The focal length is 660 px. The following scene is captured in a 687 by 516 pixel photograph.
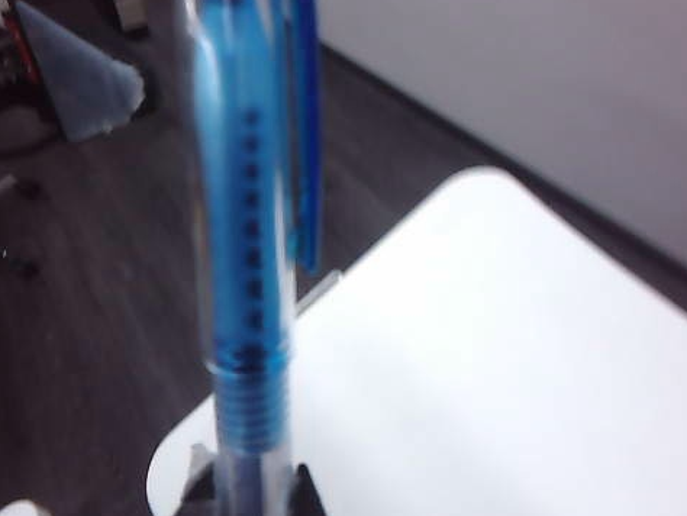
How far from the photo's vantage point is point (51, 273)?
2.30 meters

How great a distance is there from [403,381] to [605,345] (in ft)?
0.56

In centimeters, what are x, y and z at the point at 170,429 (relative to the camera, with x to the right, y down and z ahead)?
(-44.7, 44.2, 171.6)

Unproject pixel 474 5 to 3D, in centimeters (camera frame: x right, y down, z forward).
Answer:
(23.8, -45.9, 118.4)

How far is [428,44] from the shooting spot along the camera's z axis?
147.2 centimetres

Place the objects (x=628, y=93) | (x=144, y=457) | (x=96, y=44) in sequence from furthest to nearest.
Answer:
(x=144, y=457)
(x=628, y=93)
(x=96, y=44)

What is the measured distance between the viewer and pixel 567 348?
561mm

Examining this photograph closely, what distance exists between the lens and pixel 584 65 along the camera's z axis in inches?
41.26

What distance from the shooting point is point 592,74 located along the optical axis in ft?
3.44

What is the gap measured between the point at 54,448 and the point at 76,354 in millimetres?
291

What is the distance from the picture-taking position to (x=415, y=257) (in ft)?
2.22

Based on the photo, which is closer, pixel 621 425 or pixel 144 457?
pixel 621 425

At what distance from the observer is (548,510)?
0.50 metres

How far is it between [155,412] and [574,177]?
3.929 ft

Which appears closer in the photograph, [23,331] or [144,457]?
[144,457]

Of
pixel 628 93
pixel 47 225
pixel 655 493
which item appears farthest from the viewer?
pixel 47 225

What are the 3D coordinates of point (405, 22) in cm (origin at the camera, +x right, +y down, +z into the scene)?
(14.1, -54.0, 149.1)

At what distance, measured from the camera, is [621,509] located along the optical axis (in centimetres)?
48.1

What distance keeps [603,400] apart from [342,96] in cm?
165.2

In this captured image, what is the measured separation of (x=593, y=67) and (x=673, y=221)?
329 millimetres

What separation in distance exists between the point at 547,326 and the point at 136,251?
1821 millimetres

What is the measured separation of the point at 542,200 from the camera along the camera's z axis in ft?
4.92

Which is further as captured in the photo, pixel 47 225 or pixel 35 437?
pixel 47 225
